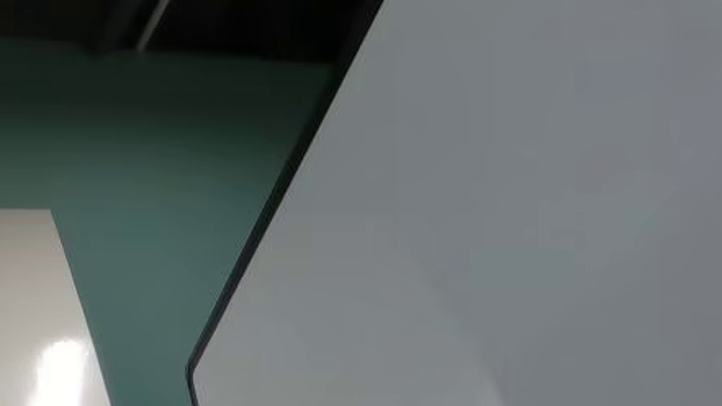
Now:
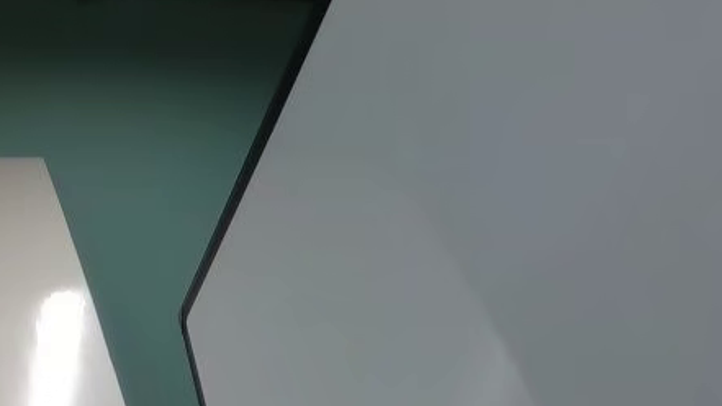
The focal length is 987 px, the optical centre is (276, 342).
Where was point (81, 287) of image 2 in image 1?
[84, 338]
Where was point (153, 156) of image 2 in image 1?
[157, 210]
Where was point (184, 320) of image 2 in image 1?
[190, 374]
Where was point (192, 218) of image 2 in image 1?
[194, 272]
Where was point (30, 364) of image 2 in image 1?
out of view
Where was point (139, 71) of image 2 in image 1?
[146, 127]
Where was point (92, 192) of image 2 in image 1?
[97, 244]
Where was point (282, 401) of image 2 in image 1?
out of view
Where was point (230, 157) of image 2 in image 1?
[233, 213]
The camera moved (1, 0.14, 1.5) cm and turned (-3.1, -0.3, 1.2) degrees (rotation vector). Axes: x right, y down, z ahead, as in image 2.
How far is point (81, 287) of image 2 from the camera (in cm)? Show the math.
Match in image 1: (84, 338)
Lens distortion: small
With the camera's turn undone = (84, 338) rotated by (3.1, 0.3, -1.2) degrees = (88, 289)
Disparity in x = 88 - 81 = 7 px, too small to triangulate
Depth by eye ≈ 183.1 cm
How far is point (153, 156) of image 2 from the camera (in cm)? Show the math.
Match in image 1: (157, 210)
Lens distortion: small
With the camera's turn undone = (157, 210) rotated by (3.1, 0.3, -1.2) degrees = (158, 158)
Disparity in x = 158 - 153 = 5 px, too small to triangulate
Depth by eye ≈ 245.1 cm
